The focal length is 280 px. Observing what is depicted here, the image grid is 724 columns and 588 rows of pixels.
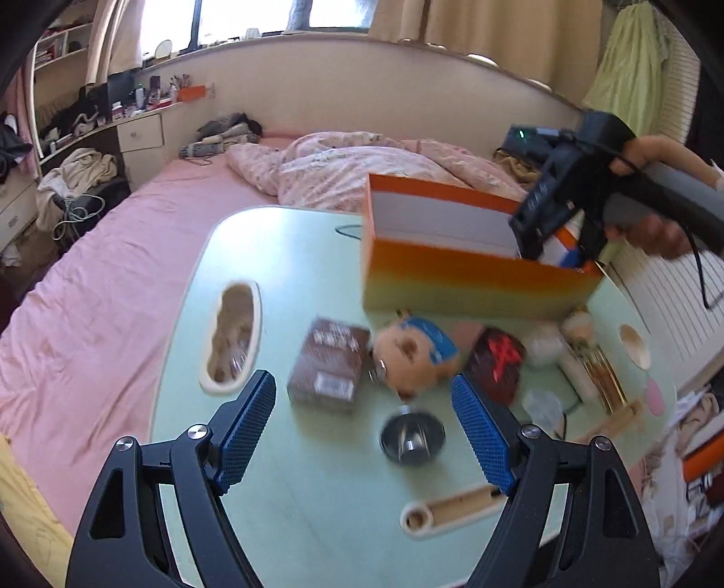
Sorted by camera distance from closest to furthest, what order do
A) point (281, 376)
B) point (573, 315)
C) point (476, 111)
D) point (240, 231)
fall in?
point (281, 376)
point (573, 315)
point (240, 231)
point (476, 111)

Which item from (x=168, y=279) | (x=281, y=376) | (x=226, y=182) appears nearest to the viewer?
(x=281, y=376)

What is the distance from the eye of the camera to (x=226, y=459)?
6.2 cm

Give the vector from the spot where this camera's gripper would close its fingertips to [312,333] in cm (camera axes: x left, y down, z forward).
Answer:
(3.1, -1.5, 4.6)

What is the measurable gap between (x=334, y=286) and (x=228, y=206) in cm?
69.7

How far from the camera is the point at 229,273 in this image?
0.776 ft

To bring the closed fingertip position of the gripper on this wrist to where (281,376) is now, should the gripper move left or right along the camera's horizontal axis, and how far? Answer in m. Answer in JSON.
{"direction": "left", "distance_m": 0.053}

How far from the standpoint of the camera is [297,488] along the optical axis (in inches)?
4.96

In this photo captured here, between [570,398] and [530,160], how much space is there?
20.1 centimetres

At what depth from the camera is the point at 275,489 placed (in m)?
0.124

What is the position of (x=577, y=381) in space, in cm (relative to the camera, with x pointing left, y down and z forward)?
(-18.5, 6.7, 17.8)

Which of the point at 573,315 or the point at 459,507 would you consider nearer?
the point at 459,507

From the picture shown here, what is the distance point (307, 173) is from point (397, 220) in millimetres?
338

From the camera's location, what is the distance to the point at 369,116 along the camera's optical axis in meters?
1.104

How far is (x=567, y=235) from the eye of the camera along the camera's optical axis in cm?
25.5

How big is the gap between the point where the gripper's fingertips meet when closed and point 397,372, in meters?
0.039

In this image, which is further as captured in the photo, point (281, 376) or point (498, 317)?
point (498, 317)

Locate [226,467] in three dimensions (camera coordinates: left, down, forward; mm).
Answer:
(37, 46, 60)

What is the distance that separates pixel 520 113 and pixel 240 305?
1408 millimetres

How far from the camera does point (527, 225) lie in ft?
0.606

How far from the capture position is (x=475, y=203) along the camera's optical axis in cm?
28.9

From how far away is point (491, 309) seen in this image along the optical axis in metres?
0.232

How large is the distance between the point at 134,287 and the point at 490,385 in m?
0.708

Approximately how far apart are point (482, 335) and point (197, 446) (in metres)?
0.190

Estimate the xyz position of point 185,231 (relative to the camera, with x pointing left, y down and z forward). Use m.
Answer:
(0.492, -0.198, 0.648)

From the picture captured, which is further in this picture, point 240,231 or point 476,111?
point 476,111

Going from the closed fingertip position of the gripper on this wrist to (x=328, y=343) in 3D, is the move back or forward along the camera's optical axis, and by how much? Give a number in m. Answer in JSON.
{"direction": "forward", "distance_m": 0.042}
